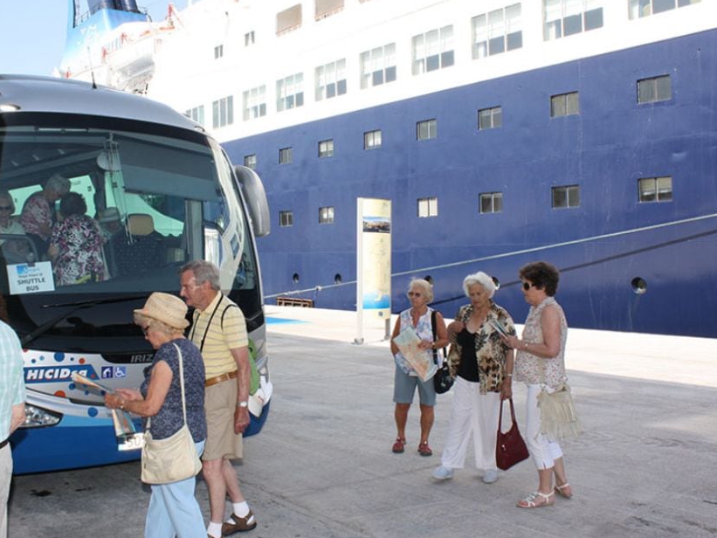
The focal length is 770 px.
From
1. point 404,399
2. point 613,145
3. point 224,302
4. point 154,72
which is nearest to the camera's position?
point 224,302

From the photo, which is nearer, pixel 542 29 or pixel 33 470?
pixel 33 470

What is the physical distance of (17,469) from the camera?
4618 millimetres

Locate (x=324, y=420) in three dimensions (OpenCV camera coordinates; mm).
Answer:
(-351, 1555, 7874)

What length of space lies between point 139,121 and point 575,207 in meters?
12.0

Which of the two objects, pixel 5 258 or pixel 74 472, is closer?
pixel 5 258

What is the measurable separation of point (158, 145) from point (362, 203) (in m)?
8.68

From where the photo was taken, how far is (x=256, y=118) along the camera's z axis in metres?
24.6

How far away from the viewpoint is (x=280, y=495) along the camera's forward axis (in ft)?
17.7

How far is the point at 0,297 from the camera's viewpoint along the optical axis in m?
4.58

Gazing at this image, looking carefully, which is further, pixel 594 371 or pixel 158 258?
pixel 594 371

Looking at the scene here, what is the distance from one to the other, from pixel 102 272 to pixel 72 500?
165cm

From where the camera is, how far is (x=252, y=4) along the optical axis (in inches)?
979

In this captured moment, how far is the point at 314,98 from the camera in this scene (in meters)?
22.3

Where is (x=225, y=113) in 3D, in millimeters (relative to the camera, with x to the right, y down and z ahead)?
(-4535, -5295, 26011)

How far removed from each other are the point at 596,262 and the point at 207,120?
52.8 ft

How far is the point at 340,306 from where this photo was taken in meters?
21.4

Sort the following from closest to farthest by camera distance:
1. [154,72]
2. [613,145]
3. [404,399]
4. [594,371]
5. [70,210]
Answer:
1. [70,210]
2. [404,399]
3. [594,371]
4. [613,145]
5. [154,72]

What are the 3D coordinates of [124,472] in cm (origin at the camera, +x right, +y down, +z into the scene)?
(-187, 162, 603)

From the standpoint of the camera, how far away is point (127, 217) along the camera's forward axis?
17.8ft

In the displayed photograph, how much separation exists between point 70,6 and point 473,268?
25.3 meters

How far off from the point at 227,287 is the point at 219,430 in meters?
1.60

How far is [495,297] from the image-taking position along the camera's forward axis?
17.1 meters
